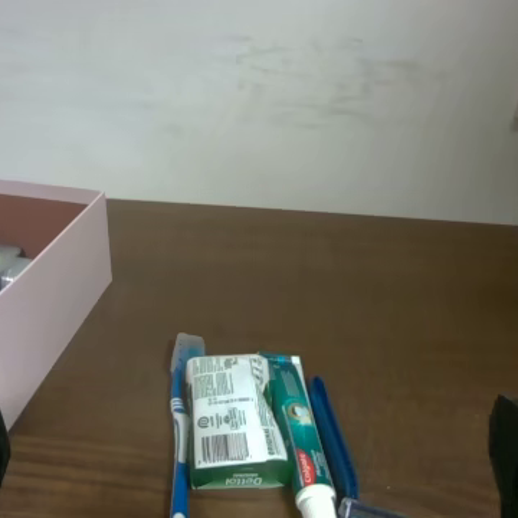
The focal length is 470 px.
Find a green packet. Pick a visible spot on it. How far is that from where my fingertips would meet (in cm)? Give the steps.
Where the fingertips would meet: pixel (231, 428), depth ≈ 9.5 cm
Green packet: pixel (238, 455), depth ≈ 25.3 cm
Ahead = object depth - fingertip depth = 25.3 - 9.5 = 15.8 cm
Right of the fingertips ≈ 0.3 cm
Down from the fingertips ≈ 7.3 cm
Distance = √(ahead² + right² + down²) = √(15.8² + 0.3² + 7.3²) = 17.4 cm
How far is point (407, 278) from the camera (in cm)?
49.1
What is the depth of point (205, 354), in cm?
35.3
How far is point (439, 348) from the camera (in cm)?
39.0
